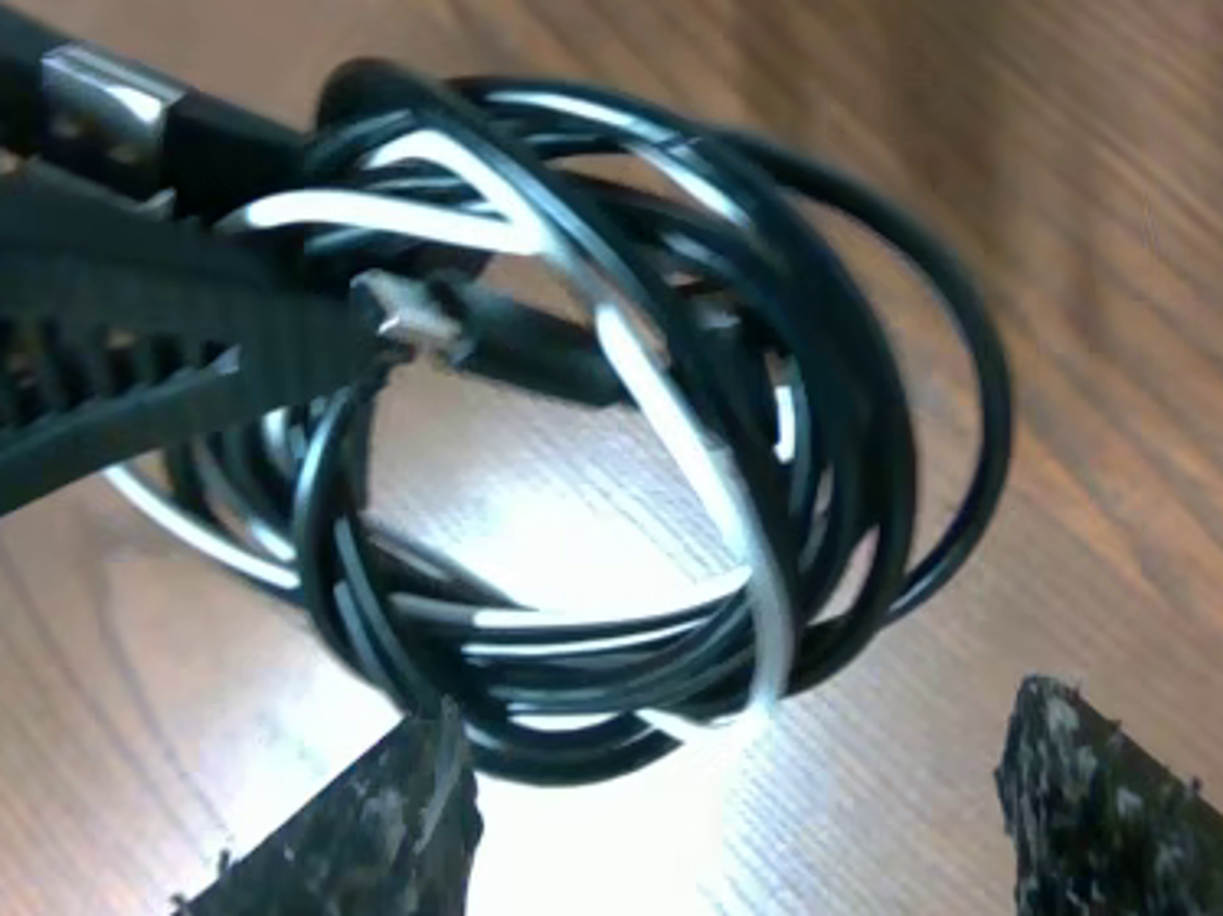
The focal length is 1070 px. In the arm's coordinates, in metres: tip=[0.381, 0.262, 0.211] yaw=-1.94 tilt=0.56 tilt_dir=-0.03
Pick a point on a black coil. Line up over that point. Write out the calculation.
Black coil: pixel (704, 269)
Where the gripper would land: (777, 720)
Gap right in the image ≈ -0.002 m
Gap up in the image ≈ 0.051 m
Image right, in the arm's axes = (cos(yaw), sin(yaw)) = (cos(-1.94), sin(-1.94)) = (-0.361, -0.933)
Image up, in the arm's axes = (-sin(yaw), cos(yaw)) = (0.933, -0.361)
Move = gap right · image right + gap up · image up = -0.002 · (-0.361, -0.933) + 0.051 · (0.933, -0.361) = (0.048, -0.017) m
New position = tip + move = (0.381, 0.262) + (0.048, -0.017) = (0.429, 0.245) m
Distance to move = √(0.048² + (-0.017)²) = 0.051 m
Lined up to begin with (within 0.02 m)? 0.051 ≥ 0.02, so no
